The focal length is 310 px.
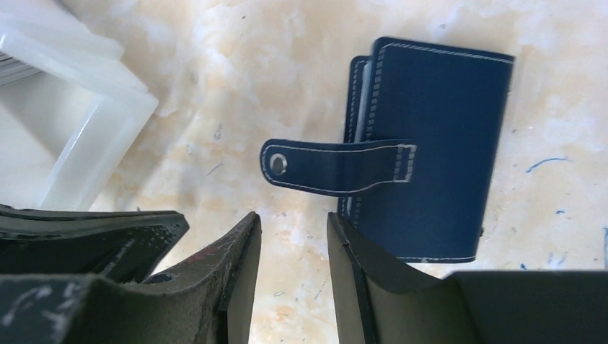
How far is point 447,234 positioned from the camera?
0.526 ft

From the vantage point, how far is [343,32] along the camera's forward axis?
6.85 inches

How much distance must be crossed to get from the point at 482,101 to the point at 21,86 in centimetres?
31.7

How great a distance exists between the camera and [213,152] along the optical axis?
207mm

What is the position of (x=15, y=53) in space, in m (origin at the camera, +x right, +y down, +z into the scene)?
(-0.130, -0.053, 0.139)

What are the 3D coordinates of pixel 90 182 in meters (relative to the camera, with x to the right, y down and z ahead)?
(-0.135, 0.006, 0.195)

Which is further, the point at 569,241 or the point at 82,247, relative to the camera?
the point at 569,241

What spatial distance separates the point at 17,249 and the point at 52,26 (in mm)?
123

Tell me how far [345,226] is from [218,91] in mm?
128

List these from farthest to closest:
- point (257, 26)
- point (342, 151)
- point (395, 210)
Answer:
point (257, 26) → point (395, 210) → point (342, 151)

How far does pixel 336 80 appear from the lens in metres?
0.18

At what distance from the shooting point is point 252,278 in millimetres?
115

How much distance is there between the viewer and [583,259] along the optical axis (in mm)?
164

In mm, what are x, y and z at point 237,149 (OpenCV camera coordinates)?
(-43, -14, 202)

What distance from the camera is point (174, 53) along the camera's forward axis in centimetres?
20.1

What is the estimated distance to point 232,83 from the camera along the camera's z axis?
19.5 cm

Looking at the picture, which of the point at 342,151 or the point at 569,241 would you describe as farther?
the point at 569,241

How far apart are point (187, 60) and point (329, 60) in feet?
0.30

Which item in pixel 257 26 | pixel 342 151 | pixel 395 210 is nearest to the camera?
pixel 342 151

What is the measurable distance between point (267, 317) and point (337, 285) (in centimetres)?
12.9

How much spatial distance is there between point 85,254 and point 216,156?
0.09 metres

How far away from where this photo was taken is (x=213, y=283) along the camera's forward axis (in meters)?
0.07
